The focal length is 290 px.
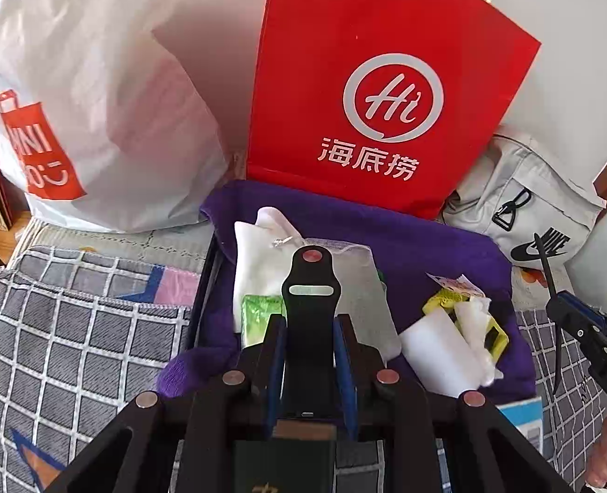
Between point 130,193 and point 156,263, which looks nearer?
point 130,193

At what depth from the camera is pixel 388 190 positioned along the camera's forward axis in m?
0.286

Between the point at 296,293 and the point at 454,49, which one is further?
the point at 454,49

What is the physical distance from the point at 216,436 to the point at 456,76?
264 mm

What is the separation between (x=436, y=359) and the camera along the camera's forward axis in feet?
0.681

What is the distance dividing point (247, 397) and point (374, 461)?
18.9cm

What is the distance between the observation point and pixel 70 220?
224mm

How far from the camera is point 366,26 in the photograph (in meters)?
0.156

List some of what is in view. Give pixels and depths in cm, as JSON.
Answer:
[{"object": "buckle strap", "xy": [512, 209], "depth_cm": 29.3}]

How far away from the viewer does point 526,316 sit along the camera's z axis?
306 mm

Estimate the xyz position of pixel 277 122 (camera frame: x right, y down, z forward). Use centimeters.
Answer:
(-2.3, -10.8, 23.3)

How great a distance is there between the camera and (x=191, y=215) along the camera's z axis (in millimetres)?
260

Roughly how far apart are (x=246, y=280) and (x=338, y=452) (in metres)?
0.158

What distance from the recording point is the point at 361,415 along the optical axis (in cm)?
6.7

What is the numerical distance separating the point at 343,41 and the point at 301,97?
60 millimetres

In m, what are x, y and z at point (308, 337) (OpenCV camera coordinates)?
(0.002, 0.039, 0.118)

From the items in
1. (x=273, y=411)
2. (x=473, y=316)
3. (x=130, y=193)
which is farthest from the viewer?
(x=473, y=316)

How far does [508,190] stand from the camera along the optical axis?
287 millimetres
